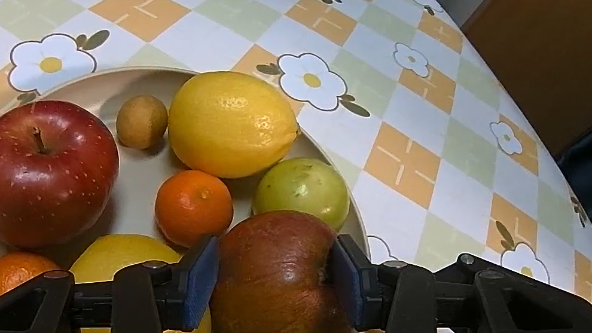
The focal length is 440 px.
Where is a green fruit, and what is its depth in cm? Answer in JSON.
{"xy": [301, 191], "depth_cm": 20.7}
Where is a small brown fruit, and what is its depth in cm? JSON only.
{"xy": [141, 122], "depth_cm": 21.8}
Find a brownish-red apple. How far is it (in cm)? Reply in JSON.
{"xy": [279, 289], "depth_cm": 14.1}
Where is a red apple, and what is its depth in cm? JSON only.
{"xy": [42, 174], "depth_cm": 14.7}
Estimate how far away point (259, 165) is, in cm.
21.1
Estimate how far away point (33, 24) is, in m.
0.259
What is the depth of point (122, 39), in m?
0.280
